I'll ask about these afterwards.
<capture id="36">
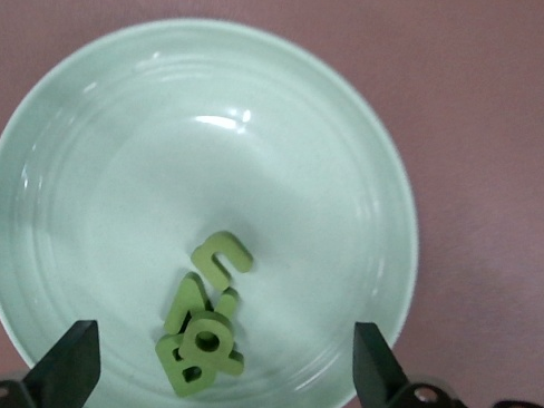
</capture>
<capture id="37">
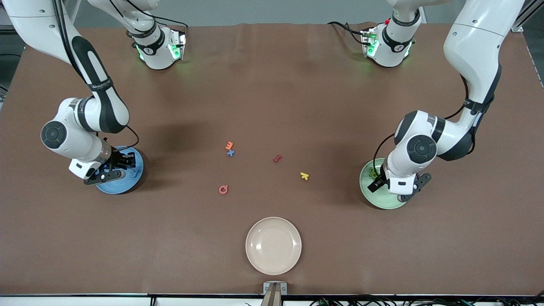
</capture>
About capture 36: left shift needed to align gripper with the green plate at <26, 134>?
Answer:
yep
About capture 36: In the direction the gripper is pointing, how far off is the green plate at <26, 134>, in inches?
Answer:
1.6
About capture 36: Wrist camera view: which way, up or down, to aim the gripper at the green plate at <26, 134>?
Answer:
up
